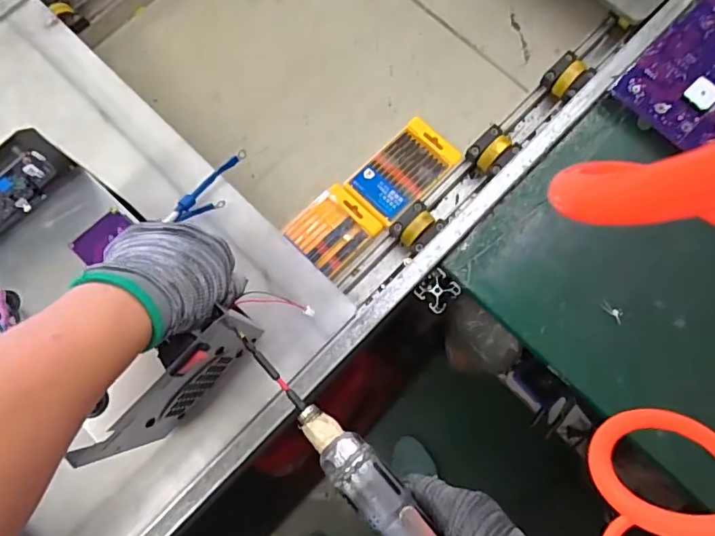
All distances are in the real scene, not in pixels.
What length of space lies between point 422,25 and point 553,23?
0.183 m

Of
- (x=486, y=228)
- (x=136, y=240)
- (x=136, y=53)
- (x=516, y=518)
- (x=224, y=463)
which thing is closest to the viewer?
(x=136, y=240)

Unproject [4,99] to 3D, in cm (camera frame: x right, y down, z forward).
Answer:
(-43.9, -21.0, 64.9)

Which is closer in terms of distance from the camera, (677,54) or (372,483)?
(372,483)

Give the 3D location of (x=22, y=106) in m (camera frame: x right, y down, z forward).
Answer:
(-0.413, -0.199, 0.644)

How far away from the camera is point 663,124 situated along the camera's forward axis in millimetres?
603

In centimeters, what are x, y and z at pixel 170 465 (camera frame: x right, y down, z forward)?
(-19.4, 20.5, 54.2)

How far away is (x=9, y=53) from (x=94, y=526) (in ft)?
1.911

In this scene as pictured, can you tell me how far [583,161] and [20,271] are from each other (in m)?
0.635

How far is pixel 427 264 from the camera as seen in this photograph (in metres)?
0.575

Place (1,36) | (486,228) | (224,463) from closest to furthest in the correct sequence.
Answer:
1. (224,463)
2. (486,228)
3. (1,36)

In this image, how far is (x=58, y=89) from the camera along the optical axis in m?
0.652

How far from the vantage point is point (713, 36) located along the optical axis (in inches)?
24.32

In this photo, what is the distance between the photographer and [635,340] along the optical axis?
572 mm

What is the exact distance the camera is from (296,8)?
805 millimetres

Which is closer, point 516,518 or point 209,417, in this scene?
point 209,417

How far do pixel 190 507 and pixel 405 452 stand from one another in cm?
78.1

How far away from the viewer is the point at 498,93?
2.376 ft

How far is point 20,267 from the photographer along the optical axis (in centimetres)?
49.4

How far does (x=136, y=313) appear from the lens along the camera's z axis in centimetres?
32.0

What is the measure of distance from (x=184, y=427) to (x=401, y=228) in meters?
0.327

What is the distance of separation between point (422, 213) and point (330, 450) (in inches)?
12.36

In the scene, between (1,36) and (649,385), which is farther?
(1,36)
